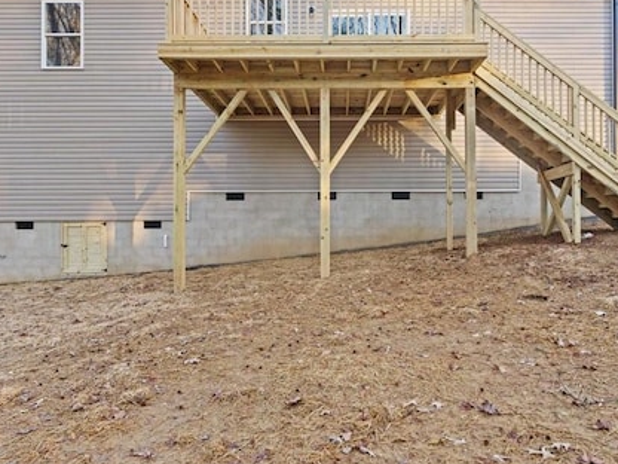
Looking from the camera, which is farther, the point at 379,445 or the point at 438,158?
the point at 438,158

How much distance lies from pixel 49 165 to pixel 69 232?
4.84ft

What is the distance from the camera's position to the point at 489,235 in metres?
9.72

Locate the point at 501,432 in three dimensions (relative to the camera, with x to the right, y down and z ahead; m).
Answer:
(1.20, 1.24, 2.94)

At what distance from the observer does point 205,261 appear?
10.6m

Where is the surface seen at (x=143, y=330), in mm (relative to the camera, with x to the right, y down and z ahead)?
(-1981, 1190, 6017)

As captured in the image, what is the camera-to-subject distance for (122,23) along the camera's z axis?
34.5ft

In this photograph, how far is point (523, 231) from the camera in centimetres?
963

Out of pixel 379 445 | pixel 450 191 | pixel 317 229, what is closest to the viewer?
pixel 379 445

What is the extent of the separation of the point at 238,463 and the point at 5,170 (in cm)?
1023

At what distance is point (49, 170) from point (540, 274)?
9878 millimetres

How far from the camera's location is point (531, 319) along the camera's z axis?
4864 millimetres

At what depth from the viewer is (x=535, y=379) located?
359cm

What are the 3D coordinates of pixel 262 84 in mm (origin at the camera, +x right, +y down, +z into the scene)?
(-715, -2317, 7585)

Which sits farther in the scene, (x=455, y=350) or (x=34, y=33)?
(x=34, y=33)

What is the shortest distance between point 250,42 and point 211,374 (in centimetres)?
476

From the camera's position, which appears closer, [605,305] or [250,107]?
[605,305]

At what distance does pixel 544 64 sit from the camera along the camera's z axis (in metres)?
7.08

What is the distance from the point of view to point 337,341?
4.82m

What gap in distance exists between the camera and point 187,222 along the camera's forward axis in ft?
34.5

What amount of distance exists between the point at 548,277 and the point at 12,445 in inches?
229

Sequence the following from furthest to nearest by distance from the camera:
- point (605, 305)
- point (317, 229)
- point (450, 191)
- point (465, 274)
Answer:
1. point (317, 229)
2. point (450, 191)
3. point (465, 274)
4. point (605, 305)

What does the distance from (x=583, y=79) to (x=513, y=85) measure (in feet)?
12.7
